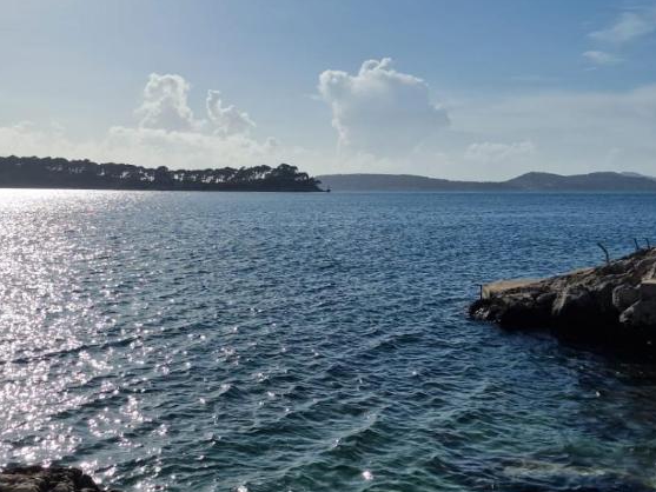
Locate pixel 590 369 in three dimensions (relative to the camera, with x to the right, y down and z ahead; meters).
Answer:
(9.72, 4.63, 27.08)

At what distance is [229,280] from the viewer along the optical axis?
46177 mm

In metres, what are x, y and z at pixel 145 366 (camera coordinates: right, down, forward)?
(-6.59, 4.36, 25.12)

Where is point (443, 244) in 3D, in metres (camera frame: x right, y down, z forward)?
(11.85, -0.02, 75.70)

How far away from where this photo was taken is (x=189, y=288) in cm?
4251

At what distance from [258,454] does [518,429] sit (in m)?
7.51

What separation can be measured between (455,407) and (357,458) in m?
5.39

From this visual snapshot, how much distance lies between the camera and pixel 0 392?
71.9 ft

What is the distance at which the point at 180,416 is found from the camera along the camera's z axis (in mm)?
19952

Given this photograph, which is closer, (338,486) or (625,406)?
(338,486)

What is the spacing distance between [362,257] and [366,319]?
2773cm

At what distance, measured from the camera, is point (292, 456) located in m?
17.4

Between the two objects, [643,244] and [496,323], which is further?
[643,244]

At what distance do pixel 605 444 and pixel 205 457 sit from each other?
10.4 meters

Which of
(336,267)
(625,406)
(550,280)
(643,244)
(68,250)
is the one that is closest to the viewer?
(625,406)

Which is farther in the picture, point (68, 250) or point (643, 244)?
point (643, 244)

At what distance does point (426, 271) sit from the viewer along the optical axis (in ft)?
176

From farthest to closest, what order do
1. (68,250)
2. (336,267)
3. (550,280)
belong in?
(68,250) → (336,267) → (550,280)

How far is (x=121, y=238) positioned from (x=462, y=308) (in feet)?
164

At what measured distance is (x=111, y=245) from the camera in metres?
70.3

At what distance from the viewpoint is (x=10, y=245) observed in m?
71.6

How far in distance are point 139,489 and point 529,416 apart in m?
11.7

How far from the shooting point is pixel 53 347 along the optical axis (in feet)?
90.8
